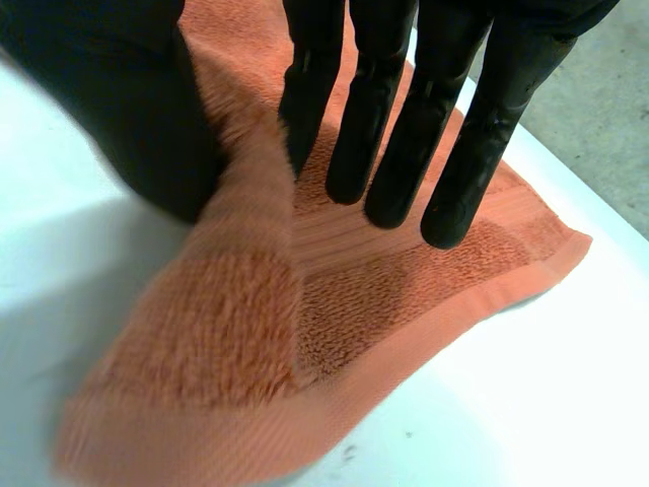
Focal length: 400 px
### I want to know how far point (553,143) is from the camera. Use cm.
Around 57.5 centimetres.

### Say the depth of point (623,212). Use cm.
Estimated at 55.1 centimetres.

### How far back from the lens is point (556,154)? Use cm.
Close to 57.6 centimetres.

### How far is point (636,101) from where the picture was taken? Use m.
Maybe 0.509 metres.

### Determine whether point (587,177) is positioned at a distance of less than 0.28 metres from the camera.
no

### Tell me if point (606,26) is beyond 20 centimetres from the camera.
yes

